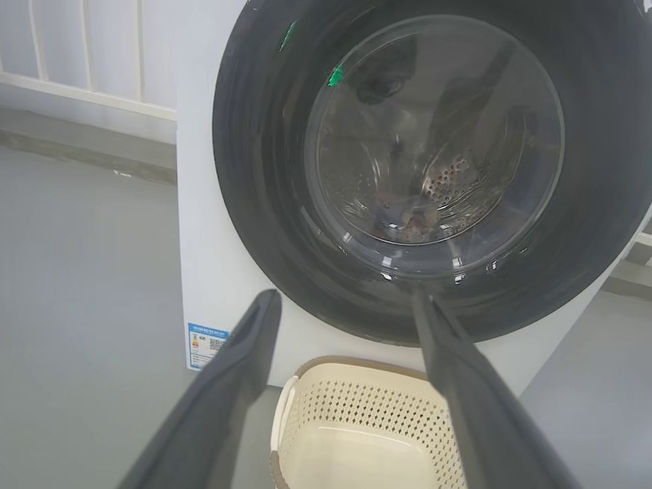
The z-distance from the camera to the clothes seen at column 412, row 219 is 16.3 inches.
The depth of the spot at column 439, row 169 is 14.9 inches.
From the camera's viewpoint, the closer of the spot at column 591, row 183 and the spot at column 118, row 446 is the spot at column 591, row 183.
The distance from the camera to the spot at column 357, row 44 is 12.5 inches.
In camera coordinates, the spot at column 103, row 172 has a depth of 45.4 inches.
